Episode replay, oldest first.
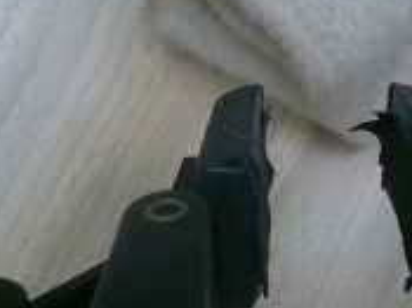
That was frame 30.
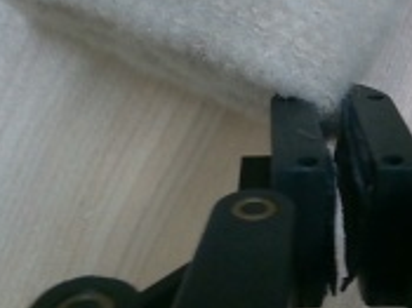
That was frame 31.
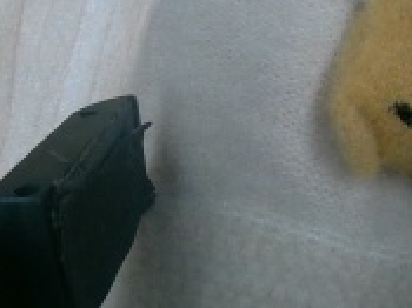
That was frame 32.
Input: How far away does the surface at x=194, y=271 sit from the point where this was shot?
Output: 87 mm
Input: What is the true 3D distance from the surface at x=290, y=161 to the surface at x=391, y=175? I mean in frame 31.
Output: 16 mm
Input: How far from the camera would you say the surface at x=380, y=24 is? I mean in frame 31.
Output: 101 mm
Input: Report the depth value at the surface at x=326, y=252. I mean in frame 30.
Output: 146 mm
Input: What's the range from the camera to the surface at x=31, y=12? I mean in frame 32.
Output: 146 mm
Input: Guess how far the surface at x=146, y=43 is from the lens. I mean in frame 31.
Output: 112 mm
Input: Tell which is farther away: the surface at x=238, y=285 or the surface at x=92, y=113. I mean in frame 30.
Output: The surface at x=92, y=113
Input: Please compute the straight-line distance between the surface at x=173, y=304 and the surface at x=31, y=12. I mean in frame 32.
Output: 94 mm
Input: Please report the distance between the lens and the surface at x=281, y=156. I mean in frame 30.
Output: 148 mm
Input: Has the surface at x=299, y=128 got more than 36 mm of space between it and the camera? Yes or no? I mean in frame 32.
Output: Yes
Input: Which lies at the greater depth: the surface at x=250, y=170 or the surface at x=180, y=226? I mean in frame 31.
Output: The surface at x=180, y=226
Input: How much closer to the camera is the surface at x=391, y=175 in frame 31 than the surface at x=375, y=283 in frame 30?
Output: 70 mm
